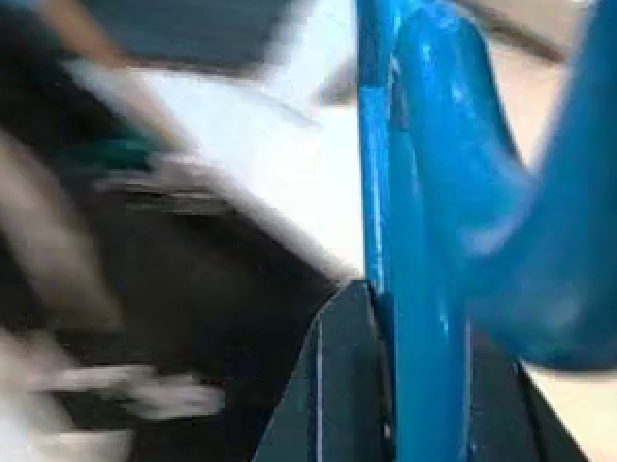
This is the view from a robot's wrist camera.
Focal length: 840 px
farther one between the spot at x=521, y=460 and the spot at x=597, y=9:
spot at x=521, y=460
the spot at x=413, y=425 depth (millimeters):
69
nearer of the spot at x=607, y=108 and the spot at x=481, y=46:
spot at x=607, y=108
measured depth of the spot at x=455, y=394 (millimeters):
66
the spot at x=521, y=291 depth value (millimeters):
49
